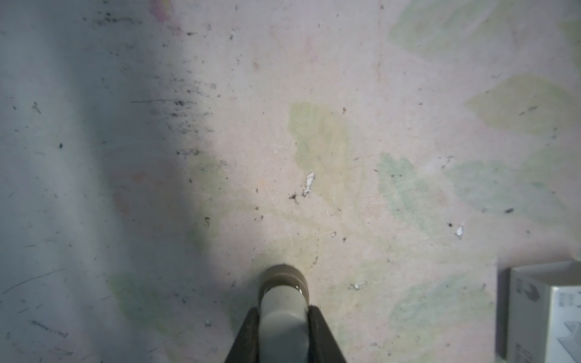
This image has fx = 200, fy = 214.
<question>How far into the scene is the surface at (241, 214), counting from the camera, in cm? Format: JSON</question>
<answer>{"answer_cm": 10.9}</answer>
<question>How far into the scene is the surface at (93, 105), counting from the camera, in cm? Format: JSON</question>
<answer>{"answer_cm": 10.3}</answer>
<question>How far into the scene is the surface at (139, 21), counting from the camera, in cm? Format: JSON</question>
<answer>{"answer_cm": 9.4}</answer>
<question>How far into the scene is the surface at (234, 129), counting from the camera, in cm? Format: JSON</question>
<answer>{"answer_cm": 10.0}</answer>
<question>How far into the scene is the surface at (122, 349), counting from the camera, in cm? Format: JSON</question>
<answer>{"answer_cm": 13.4}</answer>
